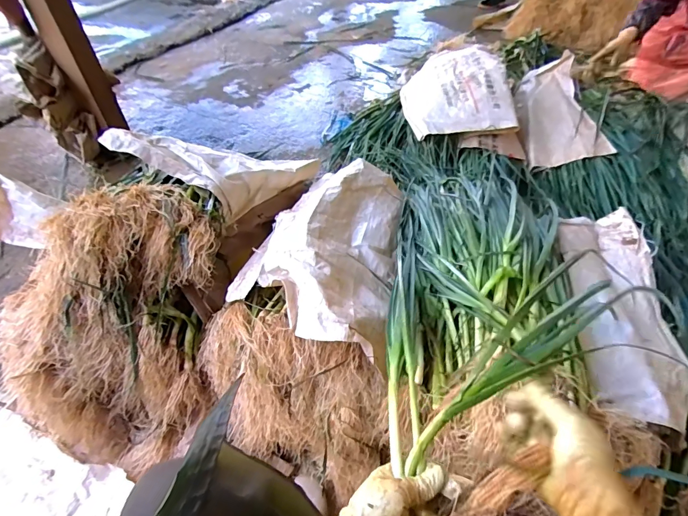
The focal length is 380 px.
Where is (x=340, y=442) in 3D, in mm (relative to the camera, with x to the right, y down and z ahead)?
(-7, 297, 602)

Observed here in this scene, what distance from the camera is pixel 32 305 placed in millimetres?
652

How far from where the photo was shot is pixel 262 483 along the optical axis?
40.3 cm

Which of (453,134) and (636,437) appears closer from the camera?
(636,437)

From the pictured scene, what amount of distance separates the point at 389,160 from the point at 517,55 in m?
1.21

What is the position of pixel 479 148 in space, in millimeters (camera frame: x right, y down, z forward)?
(413, -333, 1176)

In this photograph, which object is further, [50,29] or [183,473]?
[50,29]

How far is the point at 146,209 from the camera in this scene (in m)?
0.69

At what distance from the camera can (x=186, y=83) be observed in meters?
2.15

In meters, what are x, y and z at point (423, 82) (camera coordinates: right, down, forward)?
(0.274, -0.606, 1.338)

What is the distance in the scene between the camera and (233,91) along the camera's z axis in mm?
2114

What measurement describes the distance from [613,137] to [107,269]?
1386 mm

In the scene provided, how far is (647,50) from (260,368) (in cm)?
201.9

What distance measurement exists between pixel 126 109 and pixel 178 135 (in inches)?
17.91

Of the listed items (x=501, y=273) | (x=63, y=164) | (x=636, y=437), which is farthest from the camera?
(x=63, y=164)

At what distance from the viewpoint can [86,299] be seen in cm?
65.5

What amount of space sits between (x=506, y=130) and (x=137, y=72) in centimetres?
215.6

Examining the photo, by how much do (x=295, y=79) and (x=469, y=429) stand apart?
215.8 cm

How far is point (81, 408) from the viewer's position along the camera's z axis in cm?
69.2

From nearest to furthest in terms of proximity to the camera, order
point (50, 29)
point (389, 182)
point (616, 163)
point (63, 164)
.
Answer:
point (389, 182), point (616, 163), point (50, 29), point (63, 164)

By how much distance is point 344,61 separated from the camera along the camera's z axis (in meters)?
2.34

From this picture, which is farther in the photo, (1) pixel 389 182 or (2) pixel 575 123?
(2) pixel 575 123

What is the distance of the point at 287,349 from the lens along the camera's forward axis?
625mm
